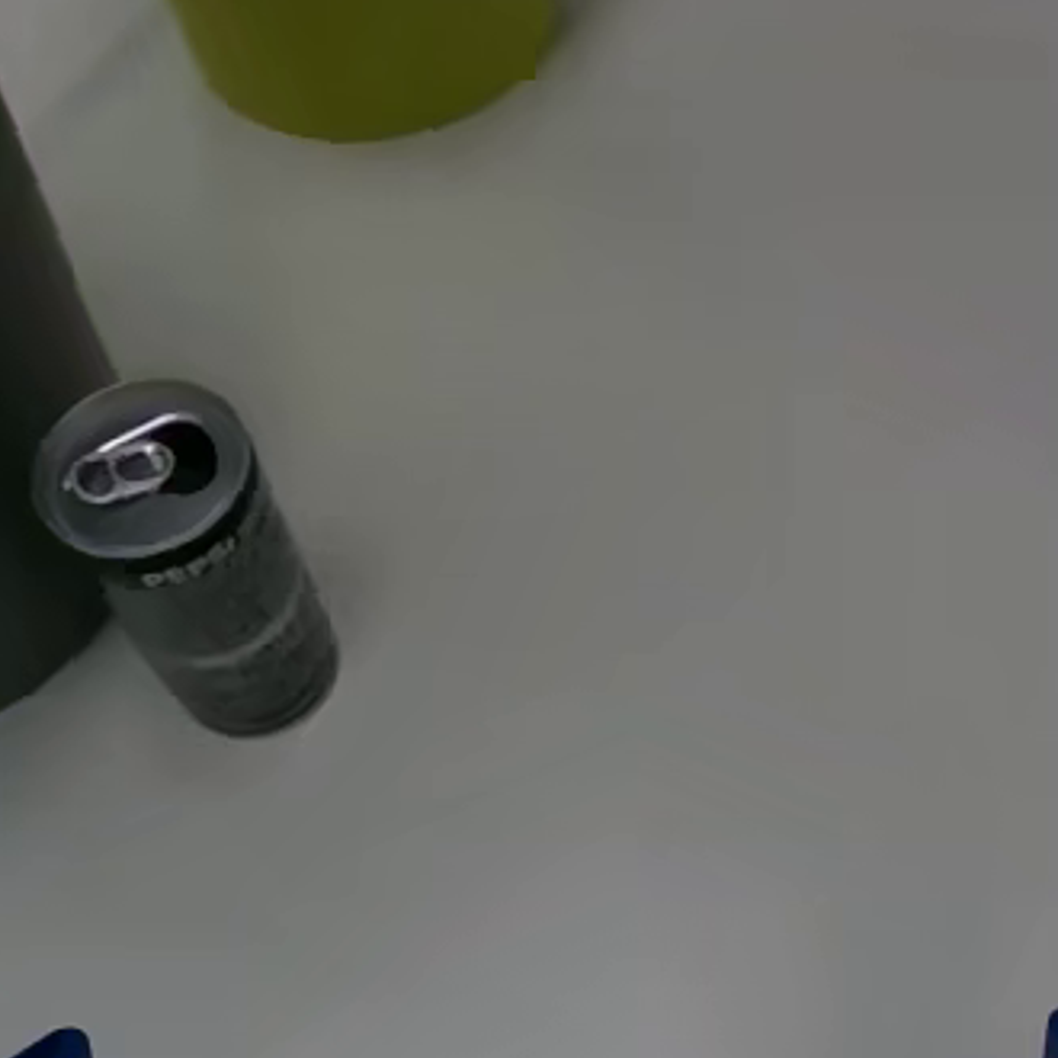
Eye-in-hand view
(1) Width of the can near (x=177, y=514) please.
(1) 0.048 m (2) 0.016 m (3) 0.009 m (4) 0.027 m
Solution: 1
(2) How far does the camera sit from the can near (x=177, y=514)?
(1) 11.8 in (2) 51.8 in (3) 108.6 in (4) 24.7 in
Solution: 1
